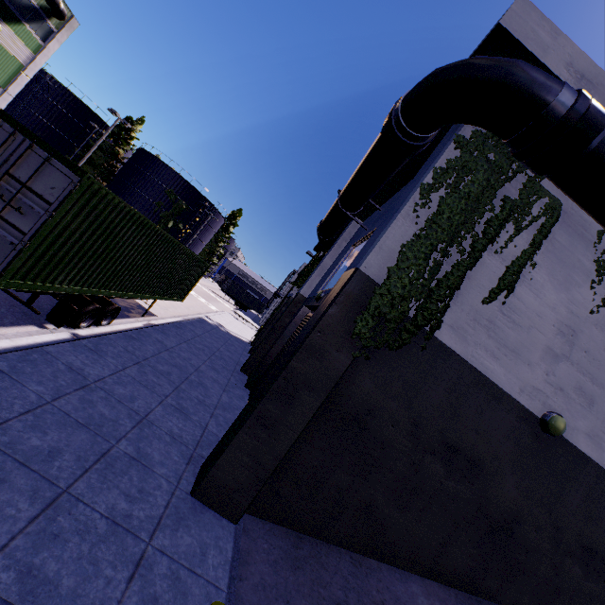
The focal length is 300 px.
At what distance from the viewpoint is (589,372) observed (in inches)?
263

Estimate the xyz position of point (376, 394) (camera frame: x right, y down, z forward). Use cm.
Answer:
(150, 186, 611)

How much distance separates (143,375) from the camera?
7.89 meters

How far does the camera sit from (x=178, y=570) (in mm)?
3859

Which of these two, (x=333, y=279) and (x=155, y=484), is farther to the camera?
(x=333, y=279)

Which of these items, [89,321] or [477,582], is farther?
[89,321]

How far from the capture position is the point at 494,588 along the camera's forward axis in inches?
250

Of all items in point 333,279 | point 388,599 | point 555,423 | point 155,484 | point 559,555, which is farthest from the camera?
point 333,279

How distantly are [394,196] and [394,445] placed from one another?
30.0 ft

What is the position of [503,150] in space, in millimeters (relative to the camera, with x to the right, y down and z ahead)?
(3912, -2955, 5891)

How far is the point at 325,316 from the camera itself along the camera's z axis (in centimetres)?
549

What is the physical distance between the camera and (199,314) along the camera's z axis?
76.8 feet

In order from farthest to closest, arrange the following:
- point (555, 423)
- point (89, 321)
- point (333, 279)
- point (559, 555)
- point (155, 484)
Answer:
point (333, 279) > point (89, 321) > point (559, 555) > point (555, 423) > point (155, 484)

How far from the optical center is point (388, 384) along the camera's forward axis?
20.1 feet

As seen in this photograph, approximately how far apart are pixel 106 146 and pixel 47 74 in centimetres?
1324

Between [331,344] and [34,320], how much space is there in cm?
726

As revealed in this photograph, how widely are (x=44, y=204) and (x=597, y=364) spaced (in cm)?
1138

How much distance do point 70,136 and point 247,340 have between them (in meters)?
50.5

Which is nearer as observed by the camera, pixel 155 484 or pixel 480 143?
pixel 155 484

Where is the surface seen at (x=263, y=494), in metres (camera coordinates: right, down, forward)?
(-0.75, 3.70, 5.81)

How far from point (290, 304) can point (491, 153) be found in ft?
35.7

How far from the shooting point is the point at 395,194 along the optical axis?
468 inches

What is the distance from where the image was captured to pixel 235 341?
71.8 feet
